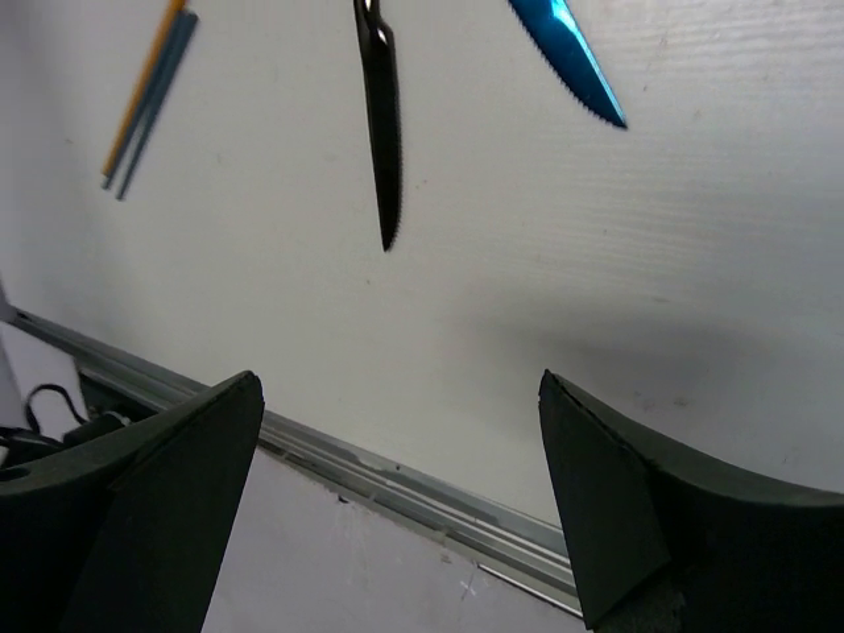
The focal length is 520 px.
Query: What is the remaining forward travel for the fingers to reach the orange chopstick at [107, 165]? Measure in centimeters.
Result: about 29.4 centimeters
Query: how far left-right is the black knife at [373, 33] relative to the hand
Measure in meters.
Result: left by 0.020 meters
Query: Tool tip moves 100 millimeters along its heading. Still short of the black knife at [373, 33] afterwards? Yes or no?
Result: yes
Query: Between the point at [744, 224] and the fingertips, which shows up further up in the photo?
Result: the point at [744, 224]
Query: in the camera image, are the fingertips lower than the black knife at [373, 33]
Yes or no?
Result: yes
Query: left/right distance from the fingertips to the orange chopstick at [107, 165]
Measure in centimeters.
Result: left by 26.2 centimeters
